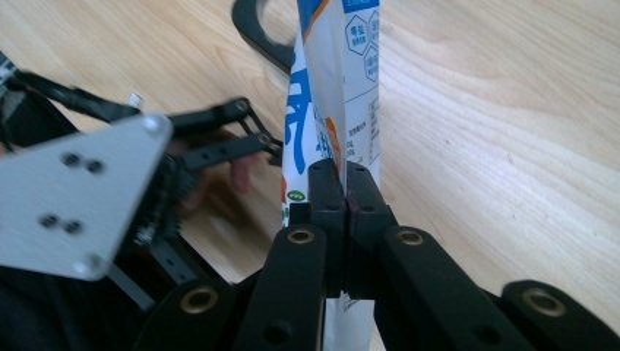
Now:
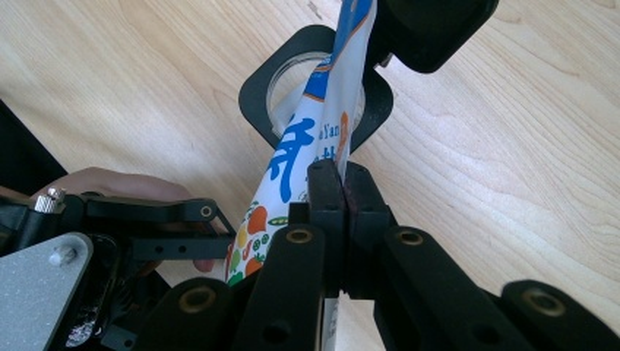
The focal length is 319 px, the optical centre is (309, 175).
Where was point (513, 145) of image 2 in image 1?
[520, 59]
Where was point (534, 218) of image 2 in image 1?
[556, 130]
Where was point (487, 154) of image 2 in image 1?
[493, 71]
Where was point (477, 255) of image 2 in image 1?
[499, 174]
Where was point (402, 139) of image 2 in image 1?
[403, 68]
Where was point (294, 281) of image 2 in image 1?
on the gripper
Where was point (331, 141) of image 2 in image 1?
moved
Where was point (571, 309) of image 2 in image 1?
on the gripper
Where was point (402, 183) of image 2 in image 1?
[408, 110]
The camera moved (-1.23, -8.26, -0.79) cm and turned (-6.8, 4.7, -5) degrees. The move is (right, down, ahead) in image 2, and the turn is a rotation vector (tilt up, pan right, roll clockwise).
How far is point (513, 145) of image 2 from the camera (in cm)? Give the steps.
In image 1: (520, 59)
Lens distortion: small
Without the rotation = (520, 59) rotated by (6.8, -4.7, 5) degrees = (504, 39)
Shift in y = 39 - 145 = -106 px
Pixels from centre = 39 - 175 = -136 px
Depth = (focal length * move down - pixels from centre * move ahead) / shift = (319 * (-8.26) - (-136) * (-0.79)) / (-106) = (-2634.94 - 107.44) / (-106) = -2742.38 / (-106) = 25.9 cm
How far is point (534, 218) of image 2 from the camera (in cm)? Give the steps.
In image 1: (556, 130)
Lens distortion: small
Without the rotation = (556, 130) rotated by (6.8, -4.7, 5) degrees = (525, 114)
Shift in y = 114 - 218 = -104 px
Pixels from centre = 114 - 175 = -61 px
Depth = (focal length * move down - pixels from centre * move ahead) / shift = (319 * (-8.26) - (-61) * (-0.79)) / (-104) = (-2634.94 - 48.19) / (-104) = -2683.13 / (-104) = 25.8 cm
